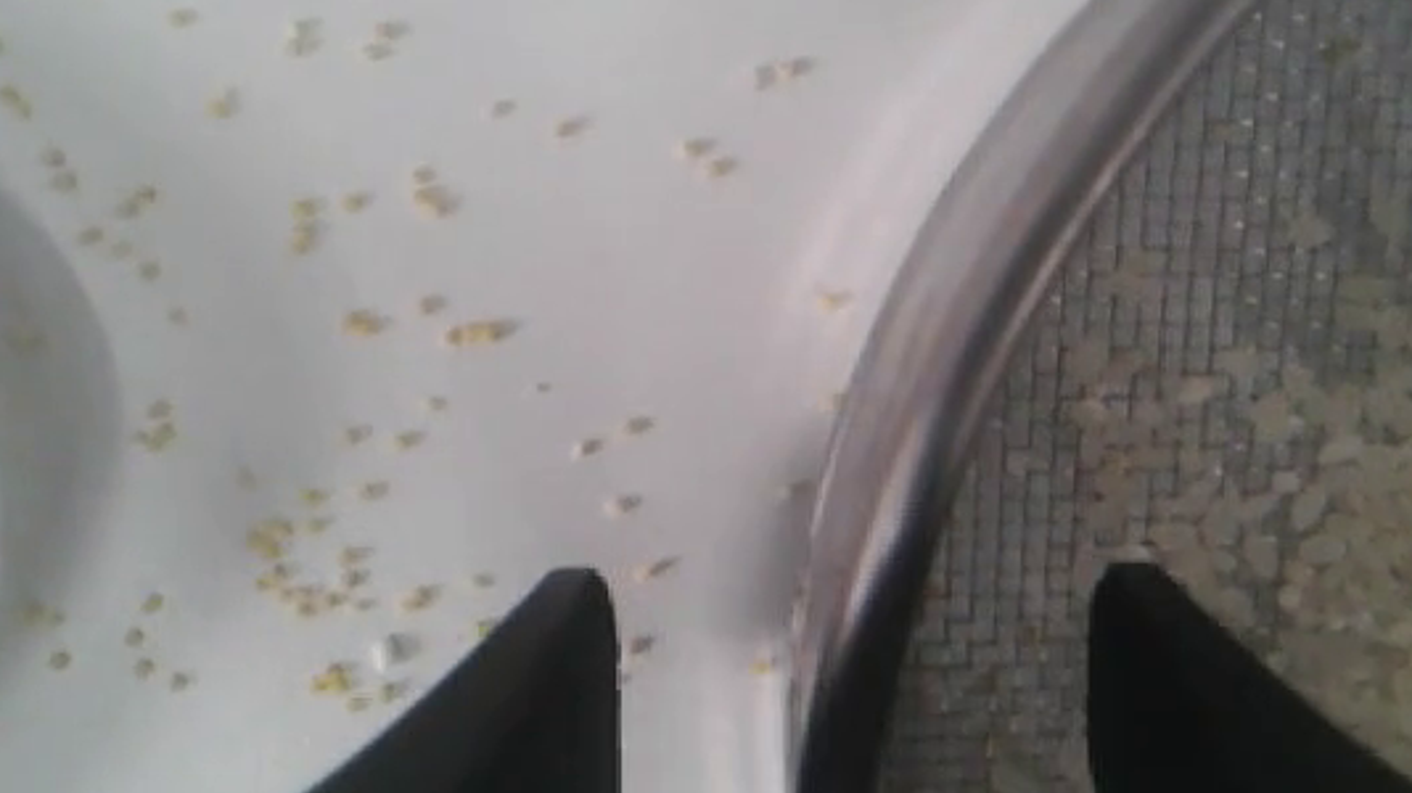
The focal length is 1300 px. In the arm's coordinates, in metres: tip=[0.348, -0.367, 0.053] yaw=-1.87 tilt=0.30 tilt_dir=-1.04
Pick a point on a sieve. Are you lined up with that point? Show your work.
Sieve: at (1183, 260)
Going straight down, the gripper lands at: (819, 596)
Error right in the picture ≈ 0.037 m
Error up in the picture ≈ 0.035 m
Picture right, in the arm's axes = (cos(yaw), sin(yaw)) = (cos(-1.87), sin(-1.87)) = (-0.295, -0.956)
Picture up, in the arm's axes = (-sin(yaw), cos(yaw)) = (0.956, -0.295)
Move = error right × picture right + error up × picture up = 0.037 × (-0.295, -0.956) + 0.035 × (0.956, -0.295) = (0.023, -0.046) m
Target = tip + move = (0.348, -0.367) + (0.023, -0.046) = (0.371, -0.413) m
Distance to move = √(0.023² + (-0.046)²) = 0.051 m
Lined up (within 0.02 m)? 0.051 ≥ 0.02, so no
